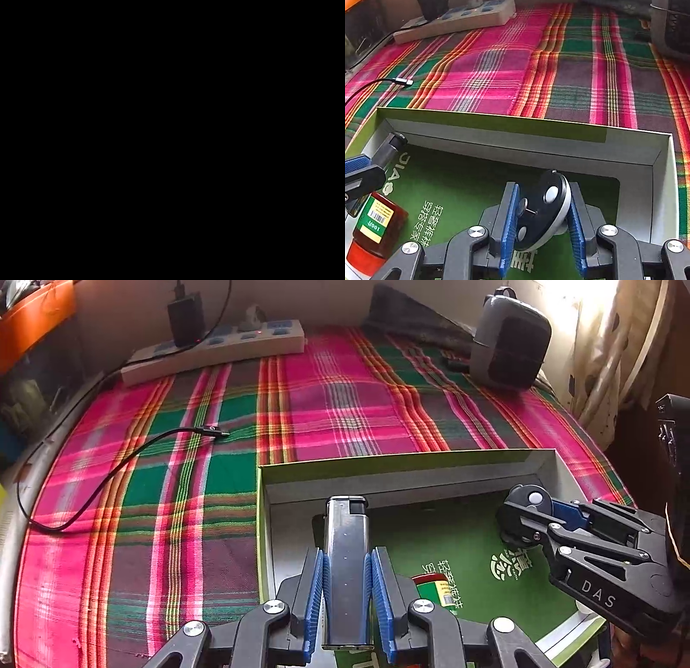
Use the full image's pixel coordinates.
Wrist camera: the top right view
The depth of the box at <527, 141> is 143 mm.
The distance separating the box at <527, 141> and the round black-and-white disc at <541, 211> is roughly 54 mm.
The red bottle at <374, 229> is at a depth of 110 mm.
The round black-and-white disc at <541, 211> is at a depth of 100 mm.
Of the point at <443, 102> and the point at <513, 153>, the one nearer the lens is the point at <513, 153>.
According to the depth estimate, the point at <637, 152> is 119 mm from the camera.
